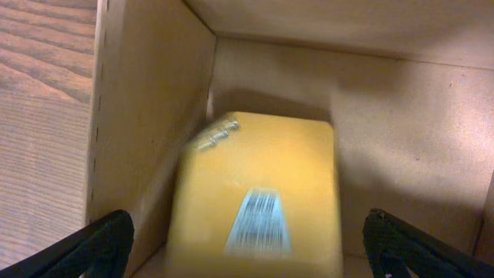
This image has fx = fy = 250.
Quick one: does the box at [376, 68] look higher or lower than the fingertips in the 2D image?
In the 2D image, the box at [376, 68] appears higher than the fingertips.
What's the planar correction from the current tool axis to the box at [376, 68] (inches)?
It's 3.2 in to the right and 1.8 in up.
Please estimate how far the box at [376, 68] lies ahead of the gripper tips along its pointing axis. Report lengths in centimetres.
About 8.8 cm, forward only.
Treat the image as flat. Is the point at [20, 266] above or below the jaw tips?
In the image, the point at [20, 266] is below the jaw tips.
